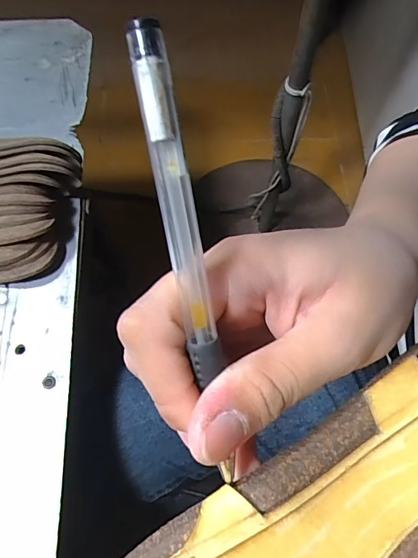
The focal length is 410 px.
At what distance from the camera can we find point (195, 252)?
4.72 inches

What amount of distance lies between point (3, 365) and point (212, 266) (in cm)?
30.1

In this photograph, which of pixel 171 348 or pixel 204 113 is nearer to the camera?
pixel 171 348

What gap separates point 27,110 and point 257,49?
47.07 inches

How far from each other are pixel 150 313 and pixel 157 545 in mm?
74

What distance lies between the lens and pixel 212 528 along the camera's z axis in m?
0.13

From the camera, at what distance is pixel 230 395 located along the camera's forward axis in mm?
114

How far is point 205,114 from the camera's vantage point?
115.0 cm

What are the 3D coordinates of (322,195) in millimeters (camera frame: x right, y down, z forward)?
(276, -203, 997)

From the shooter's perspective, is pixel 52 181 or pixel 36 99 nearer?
pixel 52 181

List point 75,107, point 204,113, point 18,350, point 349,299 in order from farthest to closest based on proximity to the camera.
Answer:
point 204,113, point 75,107, point 18,350, point 349,299

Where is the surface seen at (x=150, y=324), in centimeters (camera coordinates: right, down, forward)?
(-1.6, 1.3, 11.4)

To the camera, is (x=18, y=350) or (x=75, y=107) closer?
(x=18, y=350)

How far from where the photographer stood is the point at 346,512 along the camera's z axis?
13.8 centimetres

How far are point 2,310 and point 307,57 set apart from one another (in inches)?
18.28

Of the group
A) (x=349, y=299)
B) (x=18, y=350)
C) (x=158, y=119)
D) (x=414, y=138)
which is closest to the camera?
(x=158, y=119)

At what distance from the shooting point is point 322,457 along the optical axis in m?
0.15

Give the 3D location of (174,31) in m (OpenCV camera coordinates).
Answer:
(-0.090, -0.647, 1.068)

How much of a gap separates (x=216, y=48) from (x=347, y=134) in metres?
0.52

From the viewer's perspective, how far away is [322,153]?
1079mm

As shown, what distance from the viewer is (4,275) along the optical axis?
36.9 centimetres

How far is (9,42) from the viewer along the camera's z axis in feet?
1.69

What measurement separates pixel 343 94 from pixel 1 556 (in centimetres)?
115.9
